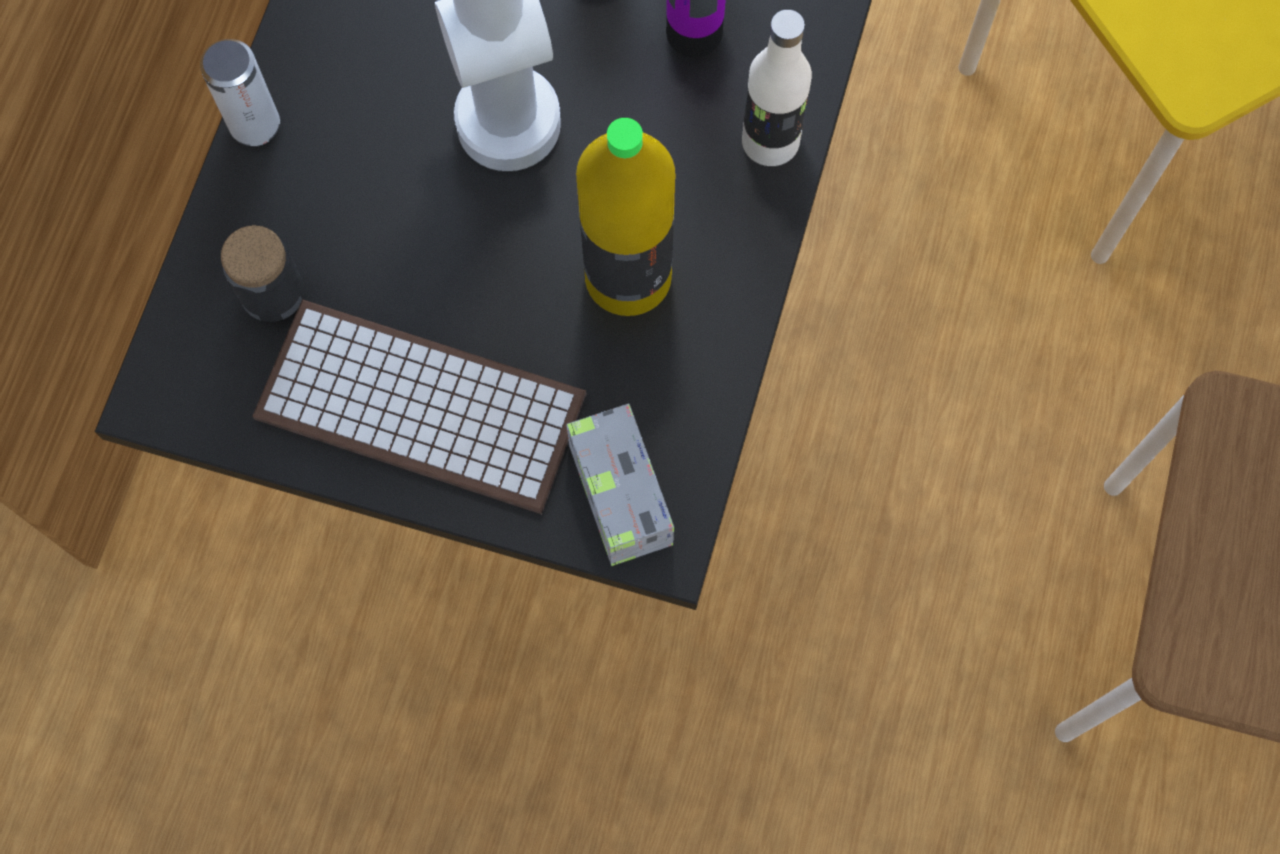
How far off is the keyboard at x=420, y=406 from whoever took this picture? (Unit: metres) Leave out the unit. 1.73
How far off is the can at x=240, y=92 from whoever took this picture? (Unit: metres) Leave out the unit. 1.72
How far off is the bottle at x=777, y=94 from whoever took this picture? (Unit: metres) Leave out the unit. 1.69
How far off is the spot at x=435, y=346 from whoever took this picture? (Unit: metres) Leave out the unit. 1.75
How far off is the spot at x=687, y=85 from whoever took this picture? (Unit: metres) Leave out the unit. 1.85
How far off is the spot at x=525, y=822 from whoever took this picture? (Unit: metres) Leave out the unit. 2.51
distance from camera to the spot at x=246, y=108? (Unit: metres) Leave out the unit. 1.75
